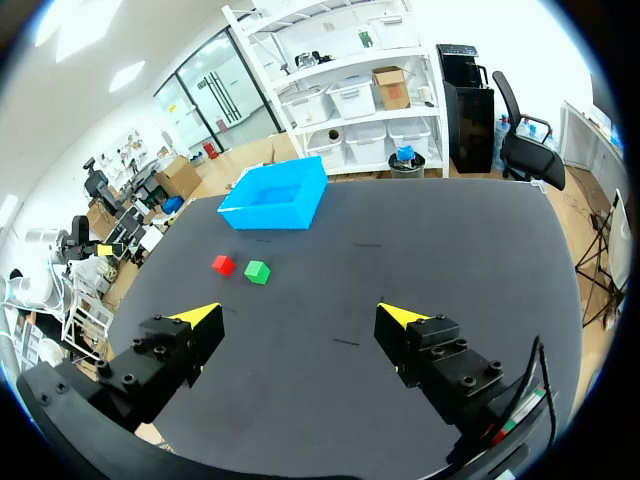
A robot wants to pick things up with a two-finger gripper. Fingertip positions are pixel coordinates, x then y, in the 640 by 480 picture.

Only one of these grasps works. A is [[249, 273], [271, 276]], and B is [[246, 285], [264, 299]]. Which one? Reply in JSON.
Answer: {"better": "A", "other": "slips"}

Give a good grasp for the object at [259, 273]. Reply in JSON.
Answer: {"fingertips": [[243, 276], [277, 271]]}

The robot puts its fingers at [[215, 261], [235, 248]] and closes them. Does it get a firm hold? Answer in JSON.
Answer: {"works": false, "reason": "misses"}

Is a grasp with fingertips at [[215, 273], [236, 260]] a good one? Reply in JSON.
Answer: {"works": true}

